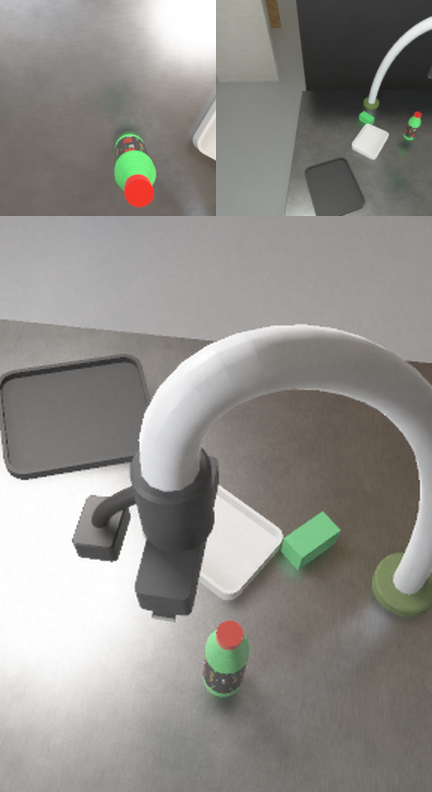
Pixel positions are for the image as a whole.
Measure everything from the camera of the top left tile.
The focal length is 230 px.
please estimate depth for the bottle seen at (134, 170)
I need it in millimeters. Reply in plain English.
Somewhere near 258 millimetres.
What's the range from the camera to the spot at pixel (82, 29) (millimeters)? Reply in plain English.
Roughly 377 millimetres from the viewpoint.
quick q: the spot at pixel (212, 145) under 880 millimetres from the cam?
Yep
